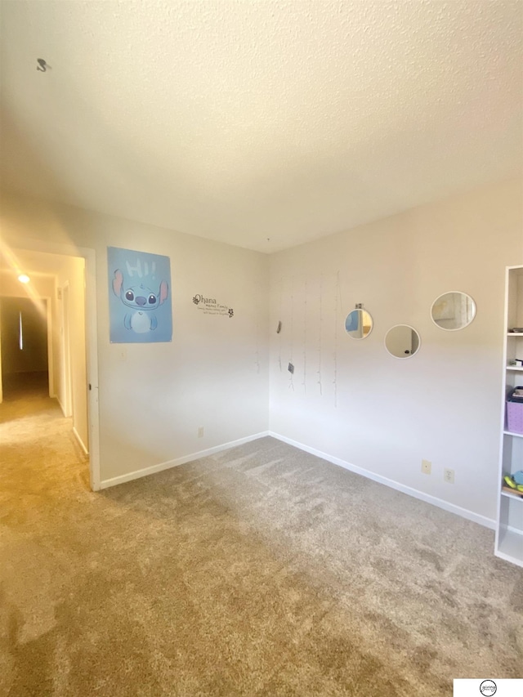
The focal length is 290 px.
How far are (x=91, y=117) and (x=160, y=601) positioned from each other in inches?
98.5

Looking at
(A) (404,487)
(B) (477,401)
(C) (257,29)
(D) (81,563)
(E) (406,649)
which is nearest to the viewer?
(C) (257,29)

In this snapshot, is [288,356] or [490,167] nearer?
[490,167]

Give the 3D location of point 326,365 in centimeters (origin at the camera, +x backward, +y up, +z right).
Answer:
(-327, -19, 74)

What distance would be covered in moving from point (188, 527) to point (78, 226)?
2612 millimetres

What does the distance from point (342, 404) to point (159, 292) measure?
88.8 inches

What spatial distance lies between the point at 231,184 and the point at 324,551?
8.53ft

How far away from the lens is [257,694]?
114cm

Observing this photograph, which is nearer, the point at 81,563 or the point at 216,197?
the point at 81,563

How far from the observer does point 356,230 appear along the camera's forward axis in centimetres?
291

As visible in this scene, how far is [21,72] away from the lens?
1.17 meters

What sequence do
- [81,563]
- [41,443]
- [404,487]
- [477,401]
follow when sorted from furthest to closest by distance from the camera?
1. [41,443]
2. [404,487]
3. [477,401]
4. [81,563]

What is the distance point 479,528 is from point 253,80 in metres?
3.12

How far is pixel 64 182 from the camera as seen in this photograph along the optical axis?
205cm

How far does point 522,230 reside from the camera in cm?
196

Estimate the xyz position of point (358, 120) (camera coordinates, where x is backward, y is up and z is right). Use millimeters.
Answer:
(-1437, 1140, 484)

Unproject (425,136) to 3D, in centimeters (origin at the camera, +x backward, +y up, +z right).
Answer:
(-155, 115, 88)

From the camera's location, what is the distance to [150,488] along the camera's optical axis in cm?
267

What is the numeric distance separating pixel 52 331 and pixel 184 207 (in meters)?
5.32

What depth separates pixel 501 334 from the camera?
207 centimetres

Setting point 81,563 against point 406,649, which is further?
point 81,563

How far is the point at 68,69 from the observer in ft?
3.79

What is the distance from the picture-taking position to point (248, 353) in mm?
3746
